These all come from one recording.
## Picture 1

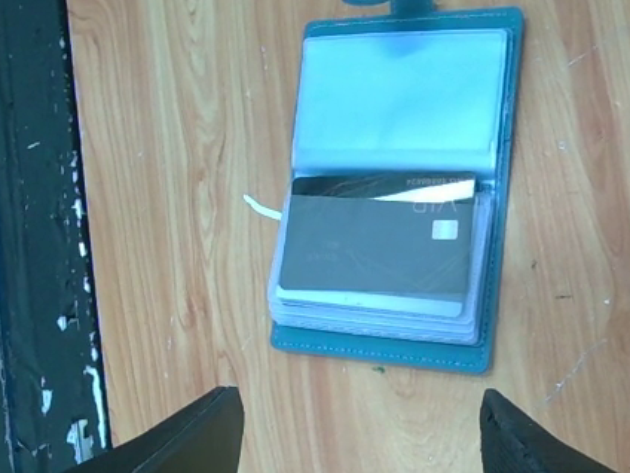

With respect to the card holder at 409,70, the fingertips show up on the left side of the frame.
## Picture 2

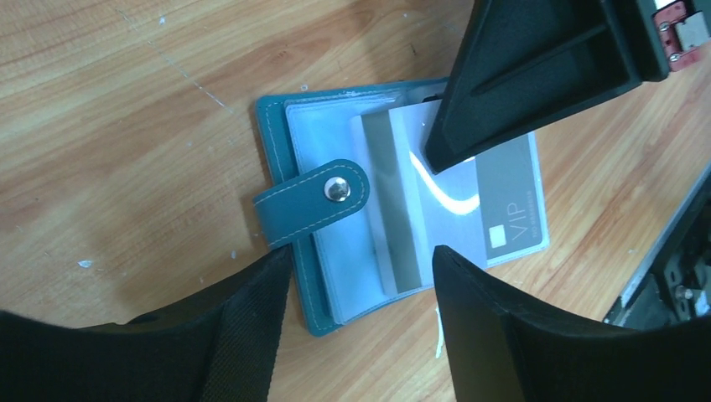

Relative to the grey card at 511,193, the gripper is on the left.
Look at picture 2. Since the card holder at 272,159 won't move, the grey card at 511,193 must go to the left in the image to meet it.
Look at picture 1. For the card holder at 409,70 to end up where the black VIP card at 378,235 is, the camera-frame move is 1 in left, 3 in down and 0 in back.
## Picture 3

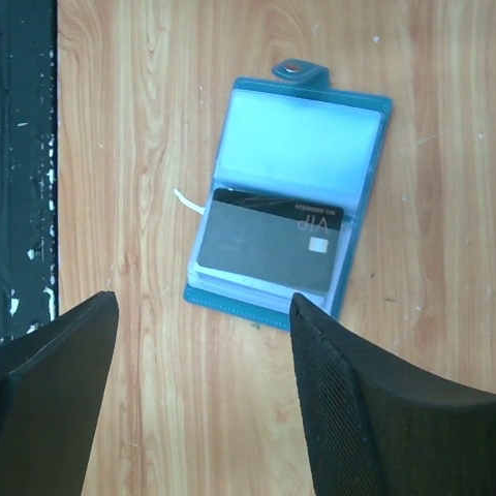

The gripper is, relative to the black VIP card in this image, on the left.
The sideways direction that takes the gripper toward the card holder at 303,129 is right.
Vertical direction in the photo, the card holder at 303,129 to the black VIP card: down.
